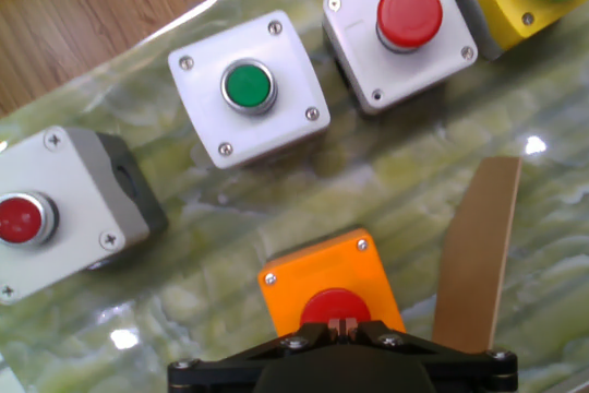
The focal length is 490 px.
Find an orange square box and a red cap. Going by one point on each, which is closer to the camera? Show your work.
Orange square box: pixel (331, 265), depth ≈ 29.2 cm
Red cap: pixel (410, 18), depth ≈ 25.6 cm
Depths: 25.6 < 29.2
Closer: red cap
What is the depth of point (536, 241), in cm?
36.4
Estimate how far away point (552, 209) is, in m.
0.364
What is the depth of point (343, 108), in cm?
35.2
